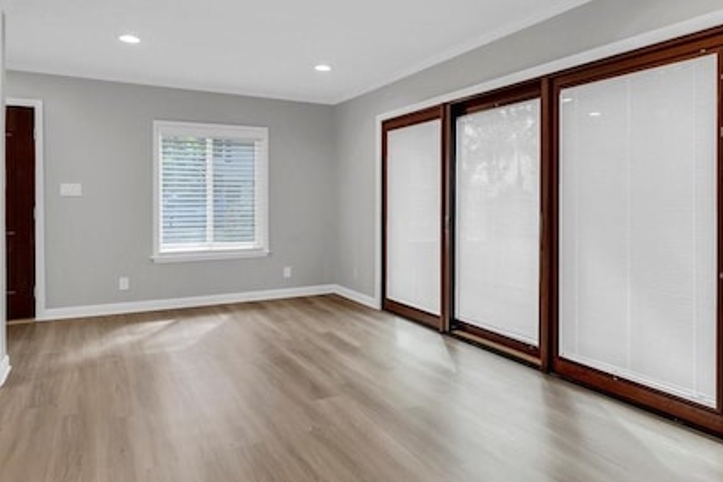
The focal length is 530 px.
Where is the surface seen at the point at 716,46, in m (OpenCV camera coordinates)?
(1.82, -0.99, 2.47)

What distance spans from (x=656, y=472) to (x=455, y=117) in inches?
125

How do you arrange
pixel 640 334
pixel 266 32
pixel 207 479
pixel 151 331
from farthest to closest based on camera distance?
pixel 151 331 > pixel 266 32 > pixel 640 334 > pixel 207 479

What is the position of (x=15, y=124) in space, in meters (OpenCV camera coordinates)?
(-3.37, -1.17, 5.42)

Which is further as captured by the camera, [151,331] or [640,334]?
[151,331]

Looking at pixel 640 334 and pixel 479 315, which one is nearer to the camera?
pixel 640 334

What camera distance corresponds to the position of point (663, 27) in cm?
265

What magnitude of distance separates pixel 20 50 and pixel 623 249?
5.22 m

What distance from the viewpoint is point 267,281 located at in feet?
21.9

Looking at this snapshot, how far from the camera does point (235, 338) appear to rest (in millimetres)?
4858

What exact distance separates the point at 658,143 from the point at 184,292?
5158 mm

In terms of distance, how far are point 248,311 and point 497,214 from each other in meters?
3.08

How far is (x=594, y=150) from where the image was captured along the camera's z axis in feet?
10.6

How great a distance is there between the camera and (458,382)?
3.57 meters

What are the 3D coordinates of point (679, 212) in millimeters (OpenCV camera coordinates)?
(1742, -155, 2732)

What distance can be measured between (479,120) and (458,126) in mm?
311

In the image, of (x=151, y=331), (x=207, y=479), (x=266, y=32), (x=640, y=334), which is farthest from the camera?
(x=151, y=331)

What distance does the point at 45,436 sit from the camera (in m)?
2.97

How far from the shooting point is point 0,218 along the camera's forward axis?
3604 millimetres

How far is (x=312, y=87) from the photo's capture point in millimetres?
6019

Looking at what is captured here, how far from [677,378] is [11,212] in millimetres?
5862

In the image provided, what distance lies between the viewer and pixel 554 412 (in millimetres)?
3026

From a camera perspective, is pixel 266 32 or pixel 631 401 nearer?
pixel 631 401
